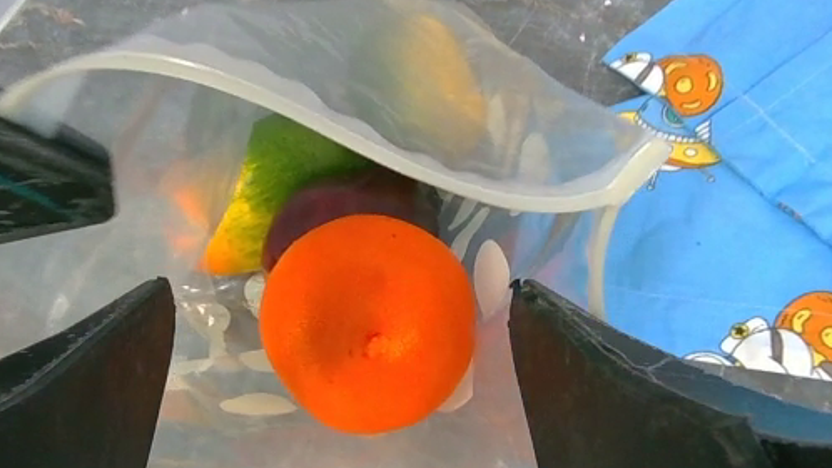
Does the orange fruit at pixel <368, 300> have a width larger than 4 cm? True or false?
True.
